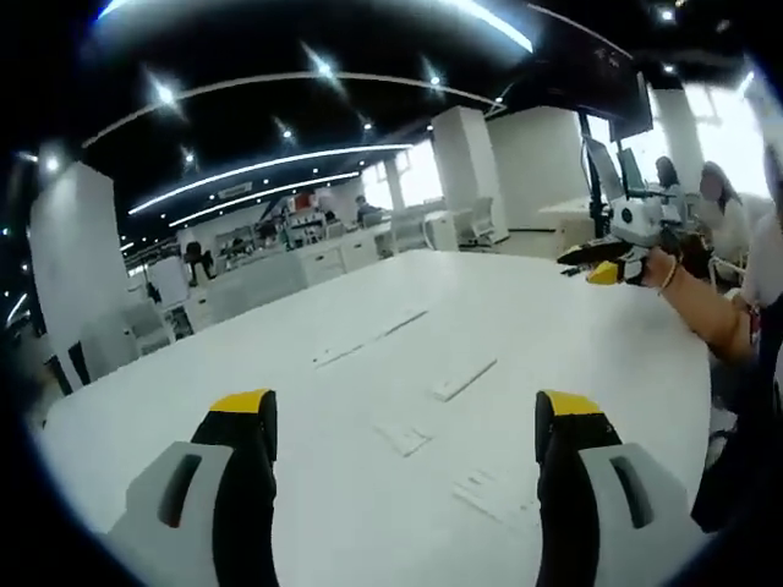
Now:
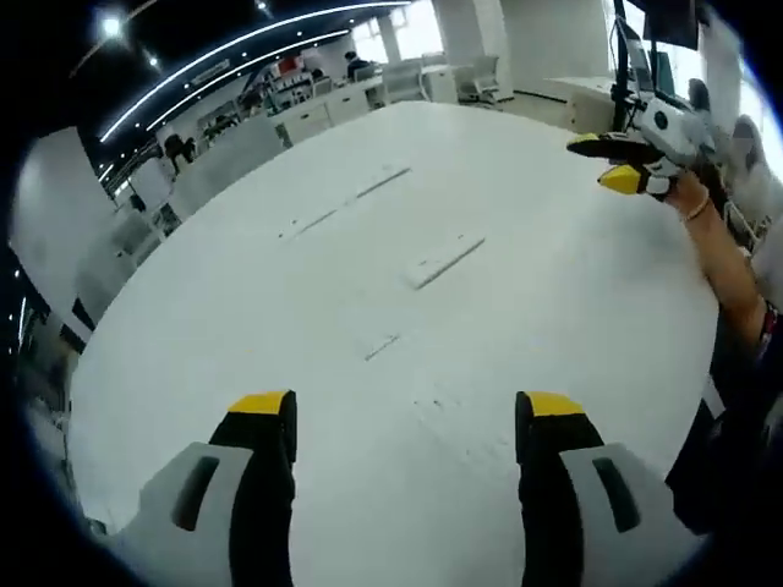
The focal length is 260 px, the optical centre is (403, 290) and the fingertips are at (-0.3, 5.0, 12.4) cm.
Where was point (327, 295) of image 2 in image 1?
[362, 409]
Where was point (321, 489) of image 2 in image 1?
[360, 557]
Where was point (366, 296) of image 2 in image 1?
[399, 409]
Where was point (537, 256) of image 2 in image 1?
[543, 364]
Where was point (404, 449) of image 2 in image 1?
[444, 519]
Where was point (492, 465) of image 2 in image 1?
[525, 519]
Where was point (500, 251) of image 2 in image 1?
[514, 365]
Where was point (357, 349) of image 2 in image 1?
[394, 448]
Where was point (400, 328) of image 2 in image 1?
[432, 431]
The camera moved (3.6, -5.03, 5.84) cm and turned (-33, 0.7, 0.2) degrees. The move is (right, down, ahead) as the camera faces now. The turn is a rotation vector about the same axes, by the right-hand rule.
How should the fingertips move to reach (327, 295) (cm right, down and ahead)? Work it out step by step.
In image 1: (362, 409)
Lens distortion: too large to triangulate
Depth by eye: about 33.0 cm
Right of the camera: about -9.9 cm
Down from the camera: about 0.6 cm
Offset = (right, down, depth) - fingertips = (-9.9, 0.6, 33.0) - (-0.3, 5.0, 12.4) = (-9.6, -4.4, 20.6) cm
If I closed now, would that point be between the fingertips? no
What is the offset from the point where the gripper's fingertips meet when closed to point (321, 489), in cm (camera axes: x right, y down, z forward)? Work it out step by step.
In image 1: (360, 557)
Lens distortion: too large to triangulate
Depth by eye: about 17.5 cm
Right of the camera: about -7.4 cm
Down from the camera: about 18.0 cm
Offset = (right, down, depth) - fingertips = (-7.4, 18.0, 17.5) - (-0.3, 5.0, 12.4) = (-7.1, 13.0, 5.1) cm
If I closed now, would that point be between the fingertips? no
